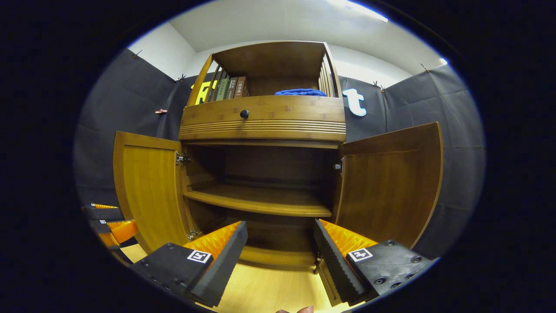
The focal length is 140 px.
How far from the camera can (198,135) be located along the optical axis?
0.36 metres

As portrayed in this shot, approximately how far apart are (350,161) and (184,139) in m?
0.47

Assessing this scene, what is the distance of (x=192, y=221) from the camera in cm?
40.8

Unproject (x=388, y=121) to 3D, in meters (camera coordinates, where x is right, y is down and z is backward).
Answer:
(0.925, -0.367, -0.853)

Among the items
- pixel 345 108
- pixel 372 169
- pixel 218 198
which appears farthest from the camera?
pixel 345 108

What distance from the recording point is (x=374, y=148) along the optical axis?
0.18 meters

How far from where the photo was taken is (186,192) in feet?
1.29

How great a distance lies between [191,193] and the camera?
40.3 centimetres

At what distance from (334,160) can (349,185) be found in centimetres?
12.7

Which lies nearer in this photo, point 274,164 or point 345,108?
point 274,164

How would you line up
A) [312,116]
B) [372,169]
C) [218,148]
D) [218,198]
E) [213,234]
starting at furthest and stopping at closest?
1. [218,148]
2. [218,198]
3. [312,116]
4. [372,169]
5. [213,234]

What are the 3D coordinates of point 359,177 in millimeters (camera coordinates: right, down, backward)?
(154, 38, -232)

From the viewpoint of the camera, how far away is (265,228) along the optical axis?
660mm

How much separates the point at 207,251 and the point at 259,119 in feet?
1.11

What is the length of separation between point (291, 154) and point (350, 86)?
89.6 centimetres

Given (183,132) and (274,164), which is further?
(274,164)

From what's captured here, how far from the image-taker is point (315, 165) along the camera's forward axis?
27.32 inches

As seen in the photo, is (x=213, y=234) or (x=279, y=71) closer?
(x=213, y=234)

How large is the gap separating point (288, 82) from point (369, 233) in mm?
882

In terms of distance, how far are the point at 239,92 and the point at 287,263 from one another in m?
0.86

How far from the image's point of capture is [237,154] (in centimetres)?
71.3

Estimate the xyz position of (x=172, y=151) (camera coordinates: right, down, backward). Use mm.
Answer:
(-323, -29, -327)

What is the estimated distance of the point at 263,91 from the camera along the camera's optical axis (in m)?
0.73
